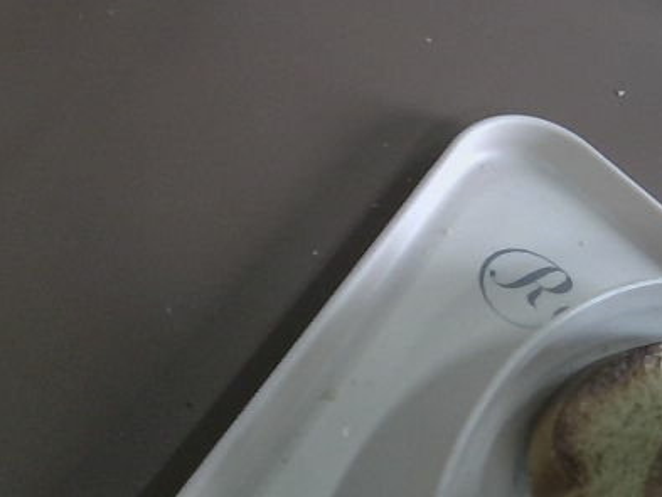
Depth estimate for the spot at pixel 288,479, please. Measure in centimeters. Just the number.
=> 18.2
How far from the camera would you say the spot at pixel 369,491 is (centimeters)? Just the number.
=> 18.7
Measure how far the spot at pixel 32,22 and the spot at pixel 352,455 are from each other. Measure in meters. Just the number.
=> 0.140
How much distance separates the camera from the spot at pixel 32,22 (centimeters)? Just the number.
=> 21.3
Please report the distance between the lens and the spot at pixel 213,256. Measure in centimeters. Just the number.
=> 20.2
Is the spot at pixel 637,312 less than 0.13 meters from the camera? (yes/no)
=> No.
